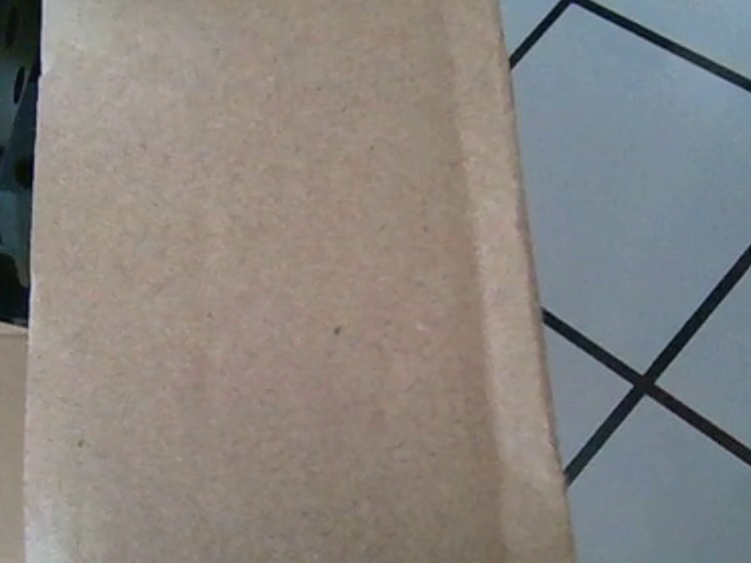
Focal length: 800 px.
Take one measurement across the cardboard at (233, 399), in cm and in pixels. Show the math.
Actual size ≈ 4.8 cm
Opposite edges: (26, 426), (541, 361)
Apparent size = √((541 − 26)² + (426 − 361)²) = 519 px
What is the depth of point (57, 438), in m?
0.076
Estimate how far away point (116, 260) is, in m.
0.079
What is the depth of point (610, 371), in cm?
23.3
